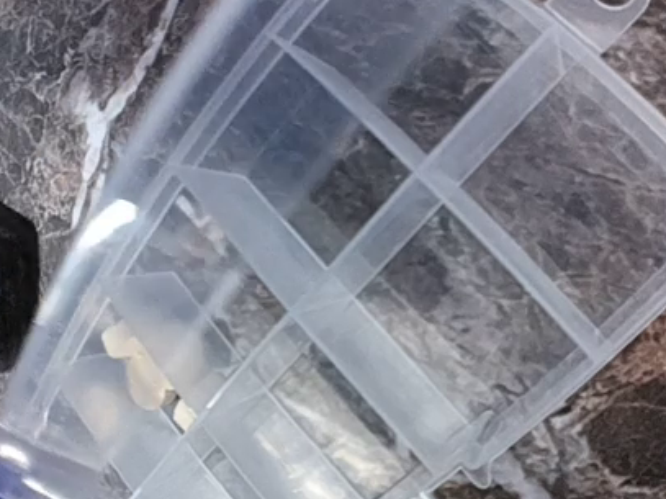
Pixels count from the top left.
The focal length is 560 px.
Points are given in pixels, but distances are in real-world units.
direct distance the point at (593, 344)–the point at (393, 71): 0.05 m
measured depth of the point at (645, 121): 0.07 m
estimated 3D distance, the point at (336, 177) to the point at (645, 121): 0.05 m
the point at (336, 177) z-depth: 0.09 m
